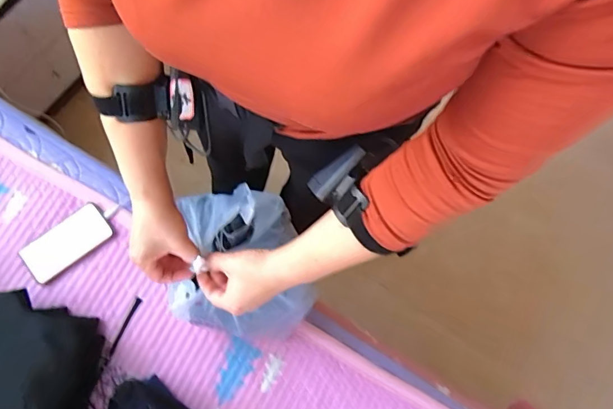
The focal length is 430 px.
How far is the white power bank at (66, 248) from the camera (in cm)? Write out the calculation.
Opposite edges: (28, 270), (104, 216)
True size ≈ 17.0 cm
Size in pixels = √((104 − 28)² + (270 − 216)²) = 93 px
Depth = focal length × true size / size in pixels = 430 × 17.0 / 93 = 78.6 cm
